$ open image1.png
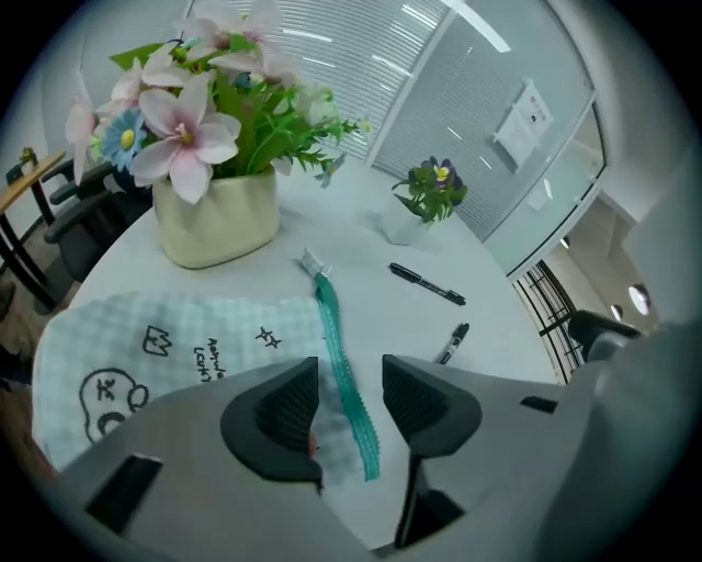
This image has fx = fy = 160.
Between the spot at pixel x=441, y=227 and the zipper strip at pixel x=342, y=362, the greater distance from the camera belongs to the spot at pixel x=441, y=227.
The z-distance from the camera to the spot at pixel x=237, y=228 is 12.2 cm.
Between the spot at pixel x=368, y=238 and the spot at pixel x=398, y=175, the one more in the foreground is the spot at pixel x=368, y=238.
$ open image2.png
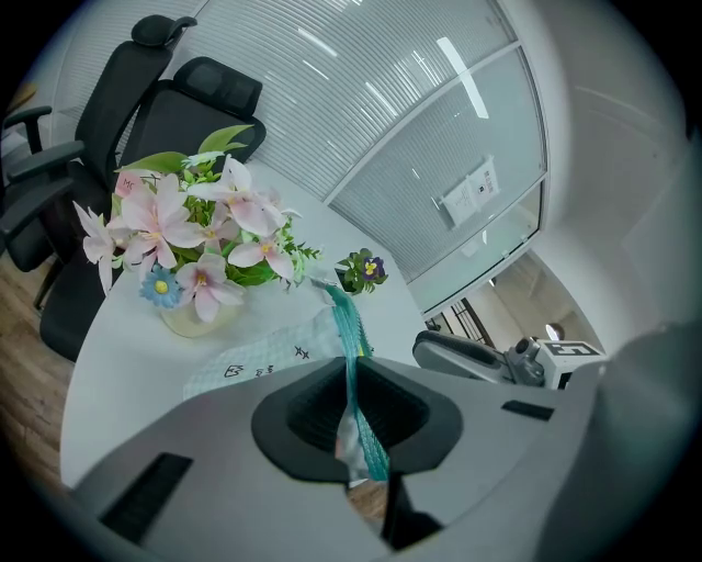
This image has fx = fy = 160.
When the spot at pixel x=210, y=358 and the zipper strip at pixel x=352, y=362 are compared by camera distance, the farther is the spot at pixel x=210, y=358.
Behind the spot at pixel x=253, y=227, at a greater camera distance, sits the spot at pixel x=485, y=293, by 391.4 cm.
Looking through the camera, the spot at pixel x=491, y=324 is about 355.8 cm away.
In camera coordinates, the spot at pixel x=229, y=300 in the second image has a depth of 13.3 cm.
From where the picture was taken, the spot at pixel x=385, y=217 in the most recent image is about 99.3 cm away.
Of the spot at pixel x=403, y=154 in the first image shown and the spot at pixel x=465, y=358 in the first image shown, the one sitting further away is the spot at pixel x=403, y=154 in the first image shown.
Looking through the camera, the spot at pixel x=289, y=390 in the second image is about 6.5 cm away.
